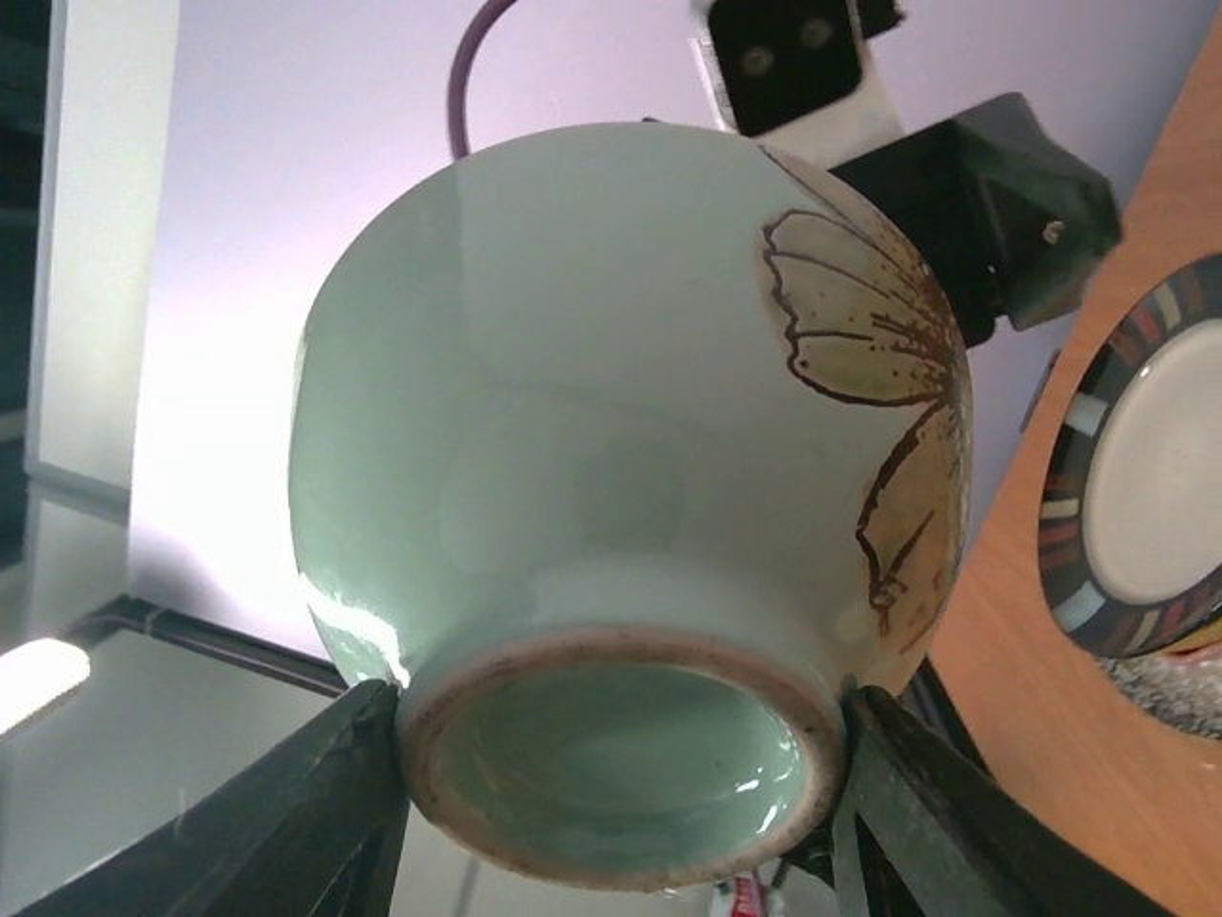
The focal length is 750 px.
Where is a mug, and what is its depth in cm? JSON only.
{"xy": [631, 463], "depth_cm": 7.7}
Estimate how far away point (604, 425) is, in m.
0.077
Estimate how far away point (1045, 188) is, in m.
0.168
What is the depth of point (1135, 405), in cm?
45.4
